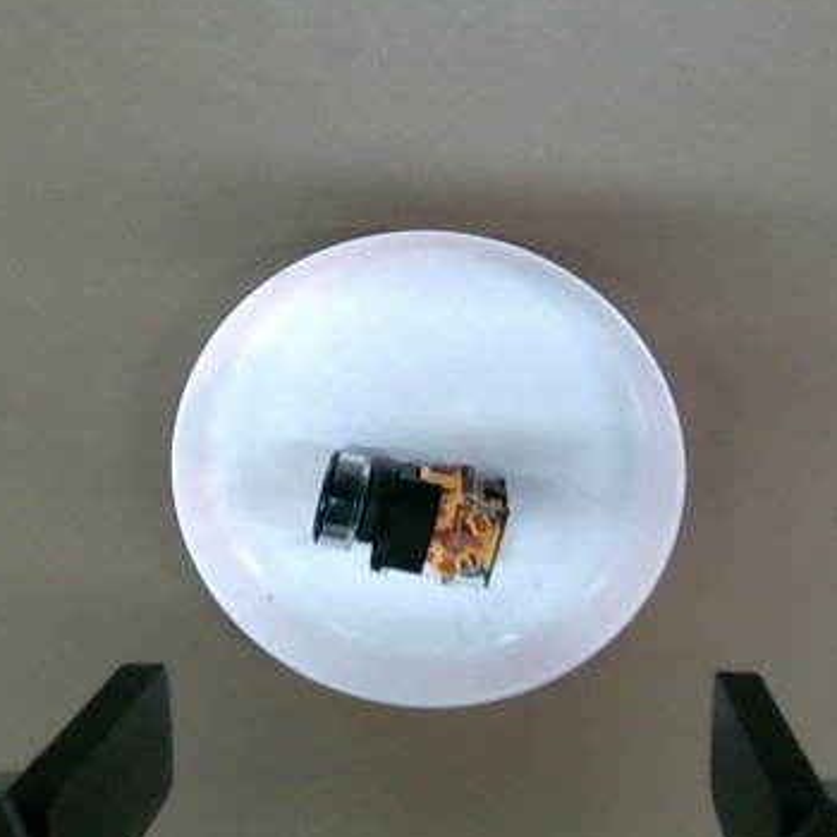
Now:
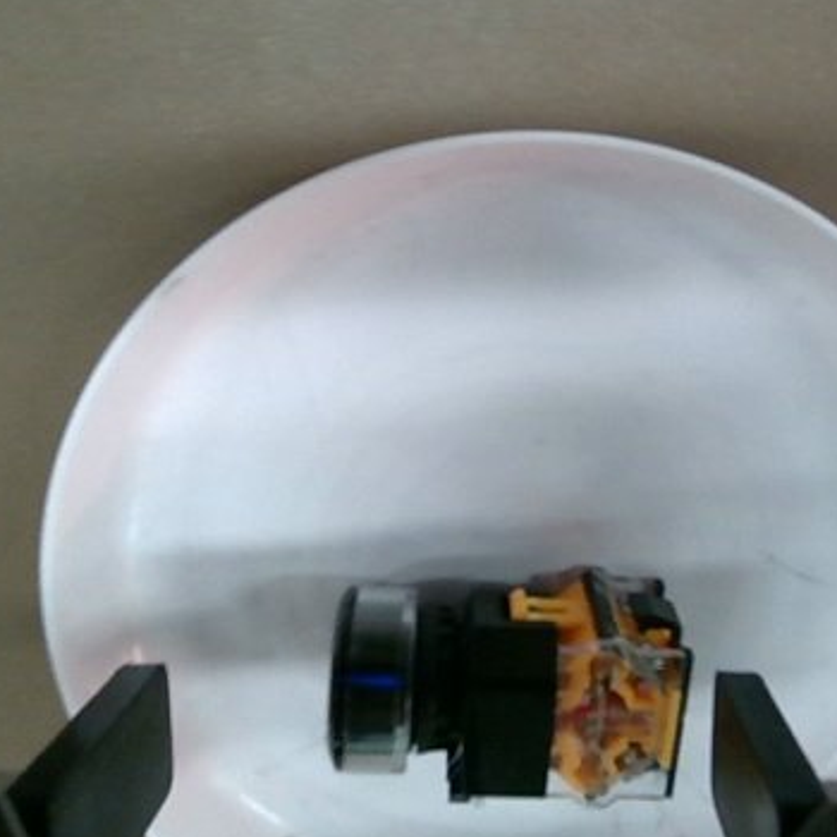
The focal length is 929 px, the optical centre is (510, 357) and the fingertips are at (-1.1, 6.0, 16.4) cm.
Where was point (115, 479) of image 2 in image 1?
[221, 372]
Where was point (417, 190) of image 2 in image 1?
[413, 249]
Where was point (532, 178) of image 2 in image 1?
[472, 254]
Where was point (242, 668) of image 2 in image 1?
[264, 489]
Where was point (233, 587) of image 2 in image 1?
[270, 442]
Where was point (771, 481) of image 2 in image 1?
[571, 435]
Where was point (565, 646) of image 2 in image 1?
[445, 495]
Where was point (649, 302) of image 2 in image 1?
[522, 328]
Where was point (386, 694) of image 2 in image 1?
[347, 508]
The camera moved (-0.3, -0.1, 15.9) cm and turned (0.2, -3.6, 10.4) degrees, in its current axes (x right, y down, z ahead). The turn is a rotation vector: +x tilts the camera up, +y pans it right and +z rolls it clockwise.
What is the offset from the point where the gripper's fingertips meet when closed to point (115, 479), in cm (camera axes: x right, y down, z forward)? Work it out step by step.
In image 1: (221, 372)
Lens distortion: small
Corrected for the turn = (221, 372) rotated by (-0.2, 3.6, -10.4) degrees = (291, 421)
Parallax in x = 291 − 115 = 176 px
Pixels from centre = 291 − 510 = -219 px
Depth = (focal length × move right − pixels from centre × move ahead) / parallax = (929 × (-0.3) − (-219) × 15.9) / 176 = (-278.7 − (-3482.1)) / 176 = 3203.4 / 176 = 18.2 cm
Right of the camera = (x − centre x) × depth / focal length = (115 − 510) × 18.2 / 929 = -7.7 cm
Down from the camera = (y − centre y) × depth / focal length = (479 − 357) × 18.2 / 929 = 2.4 cm
From the fingertips = (right, down, depth) − fingertips = (-7.7, 2.4, 18.2) − (-1.1, 6.0, 16.4) = (-6.6, -3.6, 1.8) cm
If I closed now, would that point be between the fingertips? no
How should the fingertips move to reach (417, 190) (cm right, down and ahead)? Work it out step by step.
In image 1: (413, 249)
Lens distortion: small
Corrected for the turn = (413, 249) rotated by (-0.2, 3.6, -10.4) degrees = (454, 267)
Parallax in y = 267 − 190 = 77 px
Pixels from centre = 267 − 357 = -90 px
Depth = (focal length × move down − pixels from centre × move ahead) / parallax = (929 × (-0.1) − (-90) × 15.9) / 77 = (-92.9 − (-1431)) / 77 = 1338.1 / 77 = 17.4 cm
Right of the camera = (x − centre x) × depth / focal length = (417 − 510) × 17.4 / 929 = -1.7 cm
Down from the camera = (y − centre y) × depth / focal length = (190 − 357) × 17.4 / 929 = -3.1 cm
From the fingertips = (right, down, depth) − fingertips = (-1.7, -3.1, 17.4) − (-1.1, 6.0, 16.4) = (-0.6, -9.1, 1.0) cm
If I closed now, would that point be between the fingertips? no
